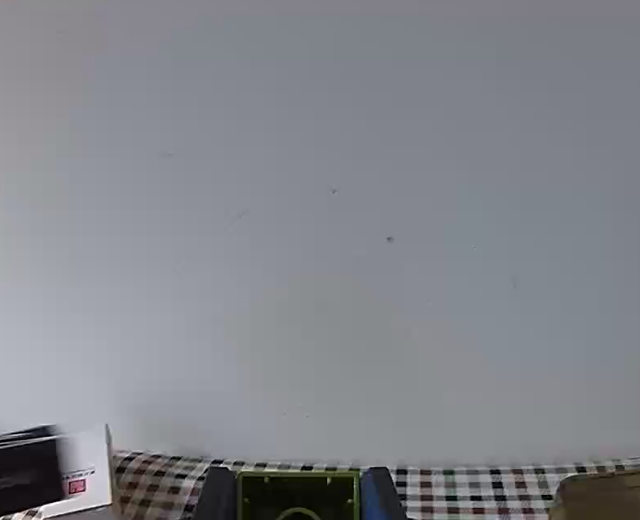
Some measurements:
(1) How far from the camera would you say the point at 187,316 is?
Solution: 27.5 centimeters
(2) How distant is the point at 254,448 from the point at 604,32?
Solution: 31.2 centimeters
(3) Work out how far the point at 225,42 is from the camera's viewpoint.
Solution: 23.9 centimeters
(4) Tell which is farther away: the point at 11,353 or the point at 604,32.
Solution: the point at 11,353
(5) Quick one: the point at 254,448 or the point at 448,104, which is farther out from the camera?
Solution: the point at 254,448
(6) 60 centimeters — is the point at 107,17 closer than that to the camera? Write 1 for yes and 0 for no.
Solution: 1
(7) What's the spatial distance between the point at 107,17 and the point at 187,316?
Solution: 18.2 centimeters
